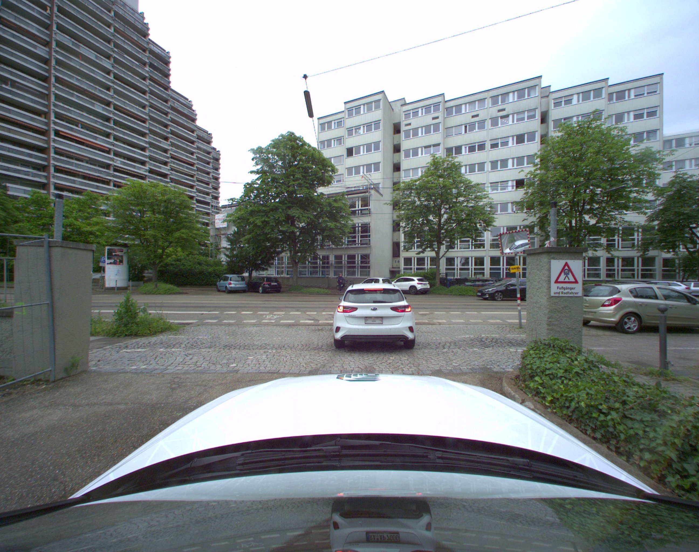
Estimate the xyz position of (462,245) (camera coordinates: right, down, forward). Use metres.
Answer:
(14.57, -3.88, 35.40)

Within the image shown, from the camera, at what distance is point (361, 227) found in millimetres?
31910

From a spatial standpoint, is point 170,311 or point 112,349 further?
point 170,311

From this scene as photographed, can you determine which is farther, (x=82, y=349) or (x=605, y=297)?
(x=605, y=297)

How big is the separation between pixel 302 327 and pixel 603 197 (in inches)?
1170

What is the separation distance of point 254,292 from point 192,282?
31.7ft

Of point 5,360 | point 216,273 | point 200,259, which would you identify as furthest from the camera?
point 200,259

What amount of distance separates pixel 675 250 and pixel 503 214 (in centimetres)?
1680

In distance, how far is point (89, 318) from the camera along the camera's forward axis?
4065 millimetres

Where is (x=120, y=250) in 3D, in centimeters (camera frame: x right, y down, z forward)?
(-2100, -211, 2352)

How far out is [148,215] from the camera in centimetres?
2127

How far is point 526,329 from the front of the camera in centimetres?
421

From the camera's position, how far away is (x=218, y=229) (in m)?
40.5

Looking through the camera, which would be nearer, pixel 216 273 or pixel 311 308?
pixel 311 308

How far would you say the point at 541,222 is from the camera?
3135cm

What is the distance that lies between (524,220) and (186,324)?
119ft

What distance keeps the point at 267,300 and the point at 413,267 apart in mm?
24447

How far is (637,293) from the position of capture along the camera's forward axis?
7.86m

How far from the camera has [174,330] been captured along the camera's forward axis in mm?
7837

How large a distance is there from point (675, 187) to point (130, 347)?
39903 millimetres

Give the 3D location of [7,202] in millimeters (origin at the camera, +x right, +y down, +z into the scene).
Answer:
(-35062, -7179, 26468)

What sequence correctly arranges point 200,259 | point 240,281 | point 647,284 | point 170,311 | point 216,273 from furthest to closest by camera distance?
point 200,259, point 216,273, point 240,281, point 170,311, point 647,284

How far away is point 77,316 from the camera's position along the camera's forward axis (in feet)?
12.8
